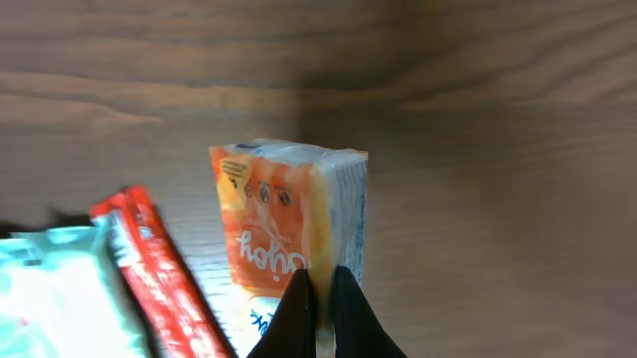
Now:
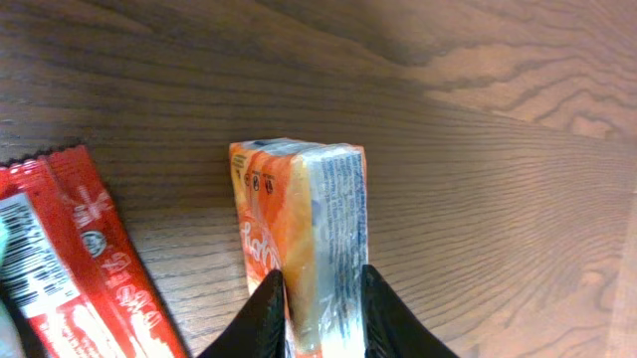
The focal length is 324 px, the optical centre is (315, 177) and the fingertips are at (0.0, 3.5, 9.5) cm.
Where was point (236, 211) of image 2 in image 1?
[222, 219]
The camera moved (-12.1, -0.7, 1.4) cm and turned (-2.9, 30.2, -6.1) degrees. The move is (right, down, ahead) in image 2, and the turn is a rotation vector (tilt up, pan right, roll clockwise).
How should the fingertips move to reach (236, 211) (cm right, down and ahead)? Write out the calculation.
Match in image 1: (222, 219)
Lens distortion: small
Without the rotation = (222, 219) rotated by (2.9, -30.2, 6.1) degrees = (-27, 190)
Disparity in x = -27 - 236 = -263 px
Pixels from centre = -27 - 315 = -342 px
Depth = (focal length * move right - pixels from centre * move ahead) / disparity = (324 * (-12.1) - (-342) * 1.4) / (-263) = (-3920.4 - (-478.8)) / (-263) = -3441.6 / (-263) = 13.1 cm
Right of the camera = (x - centre x) * depth / focal length = (236 - 315) * 13.1 / 324 = -3.2 cm
Down from the camera = (y - centre y) * depth / focal length = (211 - 177) * 13.1 / 324 = 1.4 cm
Offset = (right, down, depth) - fingertips = (-3.2, 1.4, 13.1) - (0.0, 3.5, 9.5) = (-3.2, -2.1, 3.6) cm
Would the fingertips close on that exact spot? no
